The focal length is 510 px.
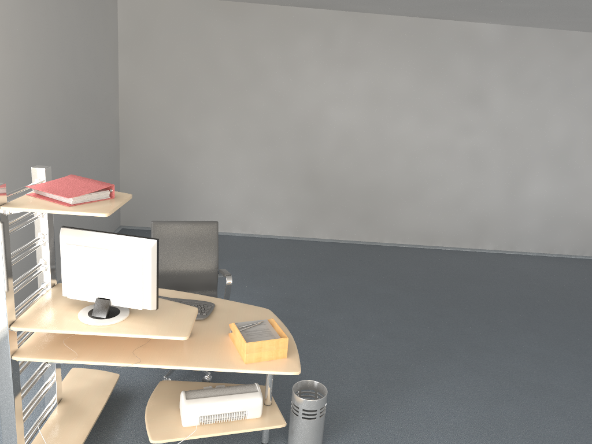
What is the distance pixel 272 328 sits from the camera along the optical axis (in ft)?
9.14

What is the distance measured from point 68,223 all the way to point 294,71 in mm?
3276

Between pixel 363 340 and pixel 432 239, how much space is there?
316cm

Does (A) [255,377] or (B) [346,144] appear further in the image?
(B) [346,144]

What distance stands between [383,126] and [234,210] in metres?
2.29

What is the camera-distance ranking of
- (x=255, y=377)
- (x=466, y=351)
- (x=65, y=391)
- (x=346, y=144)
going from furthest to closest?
1. (x=346, y=144)
2. (x=466, y=351)
3. (x=255, y=377)
4. (x=65, y=391)

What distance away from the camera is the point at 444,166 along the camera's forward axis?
691cm

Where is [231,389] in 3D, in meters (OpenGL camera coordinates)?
(-0.36, -0.93, -2.84)

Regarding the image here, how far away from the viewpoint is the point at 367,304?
5.17 meters

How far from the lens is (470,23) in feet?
21.1

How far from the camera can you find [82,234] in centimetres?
255

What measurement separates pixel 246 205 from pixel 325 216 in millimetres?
1094

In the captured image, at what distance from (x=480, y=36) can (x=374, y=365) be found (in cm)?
457

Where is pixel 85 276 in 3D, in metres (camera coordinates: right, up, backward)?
(-1.06, -0.27, -2.57)

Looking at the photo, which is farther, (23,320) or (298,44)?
(298,44)

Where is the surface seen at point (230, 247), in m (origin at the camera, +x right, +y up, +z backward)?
(-0.83, -0.32, -6.57)

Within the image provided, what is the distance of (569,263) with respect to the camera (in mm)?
7012

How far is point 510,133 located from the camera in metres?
6.81

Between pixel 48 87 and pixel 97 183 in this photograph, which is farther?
pixel 48 87

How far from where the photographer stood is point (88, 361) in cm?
247

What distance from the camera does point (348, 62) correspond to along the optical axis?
6.52m

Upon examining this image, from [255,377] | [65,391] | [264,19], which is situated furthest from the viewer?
[264,19]

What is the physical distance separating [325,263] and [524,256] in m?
2.95
